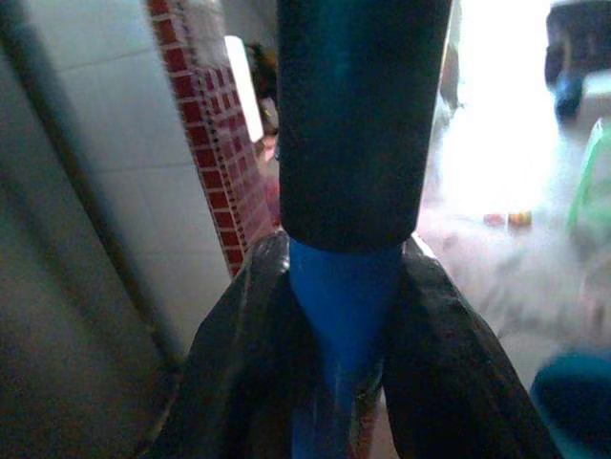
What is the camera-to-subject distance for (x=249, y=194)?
85.0 centimetres

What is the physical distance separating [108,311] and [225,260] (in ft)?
0.941

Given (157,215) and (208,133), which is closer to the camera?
(208,133)

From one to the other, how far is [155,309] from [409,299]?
41.37 inches

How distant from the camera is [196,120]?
0.756 meters

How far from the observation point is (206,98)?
0.725 m

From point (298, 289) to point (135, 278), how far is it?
3.258ft

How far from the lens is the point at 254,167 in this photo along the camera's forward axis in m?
0.870

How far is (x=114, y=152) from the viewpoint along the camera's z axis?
0.891m

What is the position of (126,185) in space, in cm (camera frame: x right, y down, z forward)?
(-42.9, -9.2, 92.5)

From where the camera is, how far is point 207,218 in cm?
88.8

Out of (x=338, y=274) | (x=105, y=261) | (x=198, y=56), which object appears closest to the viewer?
(x=338, y=274)

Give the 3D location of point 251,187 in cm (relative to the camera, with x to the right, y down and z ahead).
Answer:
(-12.1, -8.1, 85.8)

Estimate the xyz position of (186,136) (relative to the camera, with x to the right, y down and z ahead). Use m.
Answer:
(-0.241, -0.178, 0.782)

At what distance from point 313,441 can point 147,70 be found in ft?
2.705

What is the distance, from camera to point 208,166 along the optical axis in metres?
0.795

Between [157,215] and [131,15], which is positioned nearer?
[131,15]

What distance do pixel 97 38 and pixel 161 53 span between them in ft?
0.507

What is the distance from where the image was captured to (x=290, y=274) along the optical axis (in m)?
0.068

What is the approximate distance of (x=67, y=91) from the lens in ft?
2.754

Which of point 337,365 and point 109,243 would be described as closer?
point 337,365

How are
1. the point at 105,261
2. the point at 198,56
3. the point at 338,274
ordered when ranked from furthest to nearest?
the point at 105,261 > the point at 198,56 > the point at 338,274

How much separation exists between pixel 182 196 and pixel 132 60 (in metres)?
0.292
